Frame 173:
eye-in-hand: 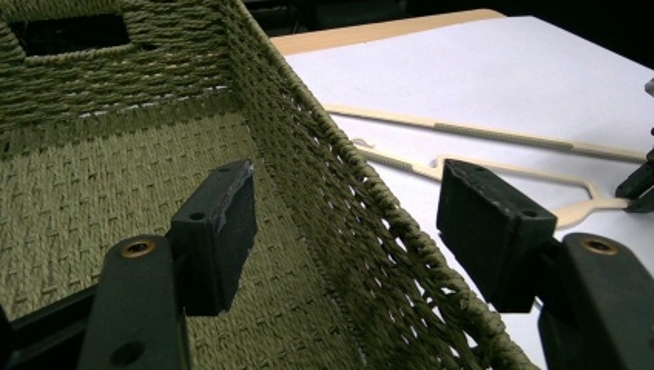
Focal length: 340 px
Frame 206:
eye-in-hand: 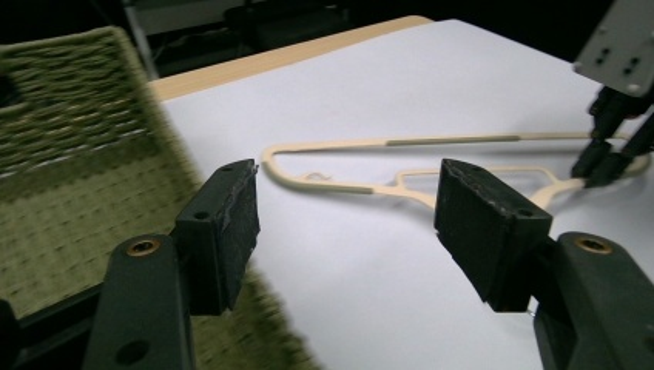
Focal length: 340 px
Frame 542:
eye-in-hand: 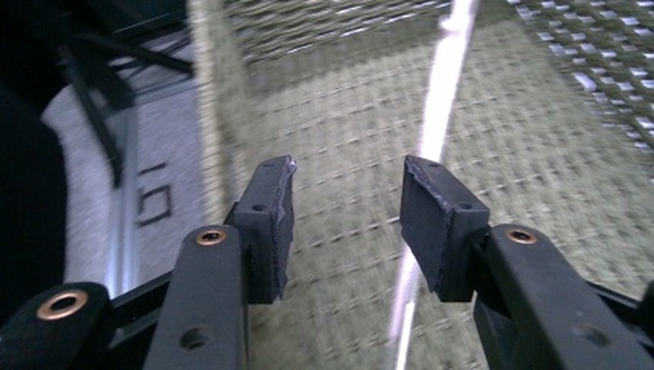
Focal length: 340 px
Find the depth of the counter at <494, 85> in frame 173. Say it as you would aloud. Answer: Forty-five centimetres
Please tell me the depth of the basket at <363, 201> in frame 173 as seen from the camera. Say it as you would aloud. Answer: Sixteen centimetres
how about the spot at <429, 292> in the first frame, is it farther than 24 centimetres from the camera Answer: No
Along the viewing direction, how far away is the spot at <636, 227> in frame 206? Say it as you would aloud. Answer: Thirty-one centimetres
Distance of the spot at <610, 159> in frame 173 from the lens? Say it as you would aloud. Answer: Thirty-six centimetres
